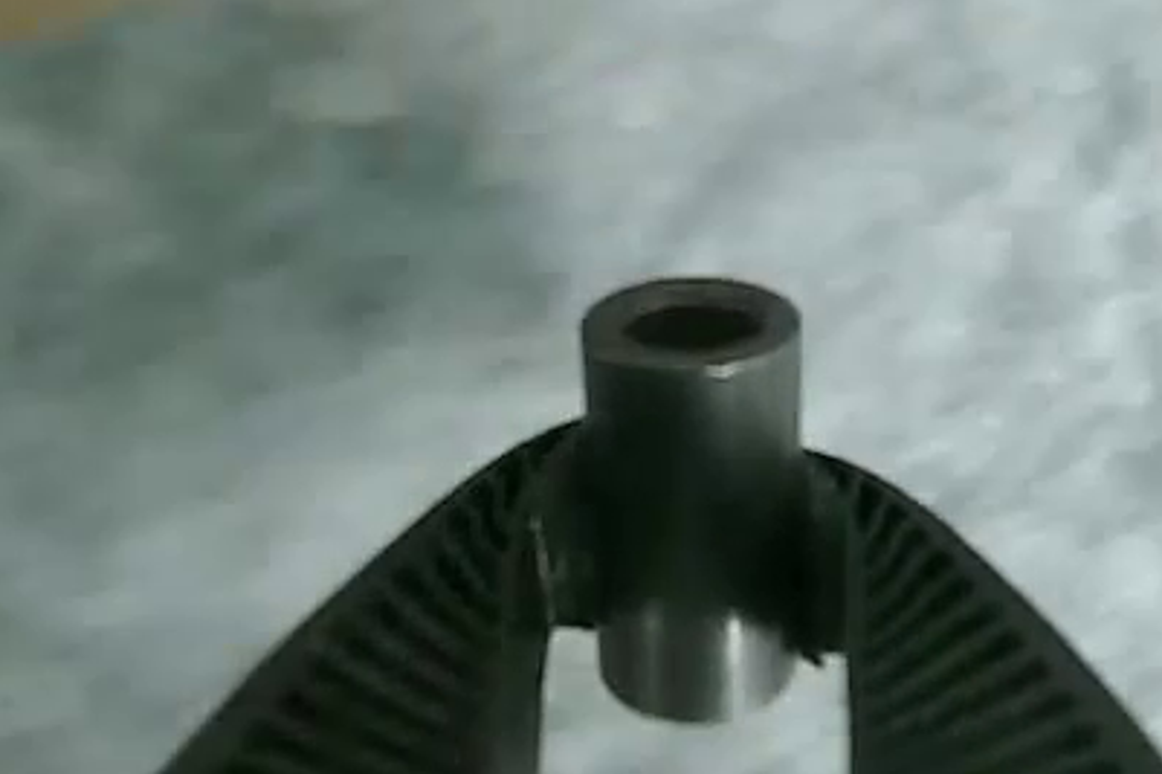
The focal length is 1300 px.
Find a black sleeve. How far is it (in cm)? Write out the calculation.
Pixel: (691, 384)
Edges: (656, 282), (705, 723)
Size in pixels = sqrt((705 - 656)**2 + (723 - 282)**2) = 444 px
True size ~ 3.9 cm
Depth = focal length * true size / size in pixels = 1300 * 3.9 / 444 = 11.4 cm
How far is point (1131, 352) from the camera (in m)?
0.169
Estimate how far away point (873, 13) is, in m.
0.158
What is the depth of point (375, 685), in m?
0.091
